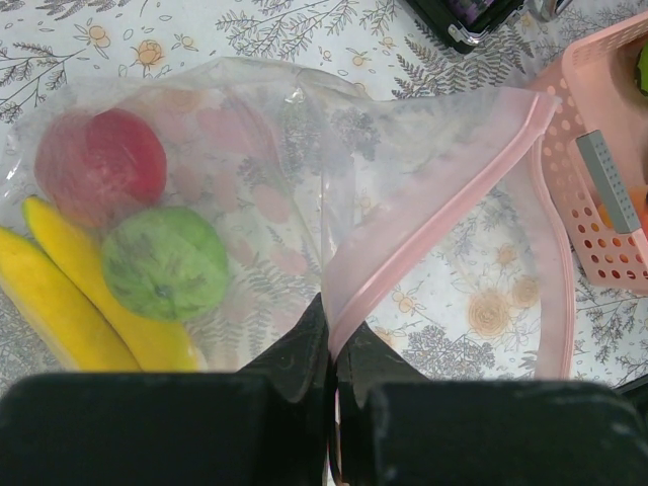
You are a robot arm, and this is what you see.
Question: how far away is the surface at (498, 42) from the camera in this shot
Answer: 394 millimeters, roughly.

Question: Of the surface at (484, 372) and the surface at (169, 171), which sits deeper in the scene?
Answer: The surface at (484, 372), I'd say.

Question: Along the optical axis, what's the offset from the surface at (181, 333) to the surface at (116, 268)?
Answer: Something like -41 millimeters.

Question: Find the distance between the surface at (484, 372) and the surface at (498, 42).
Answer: 298 millimeters

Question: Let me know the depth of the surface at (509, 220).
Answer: About 383 millimeters from the camera.

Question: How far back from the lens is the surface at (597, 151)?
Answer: Looks like 308 millimeters.

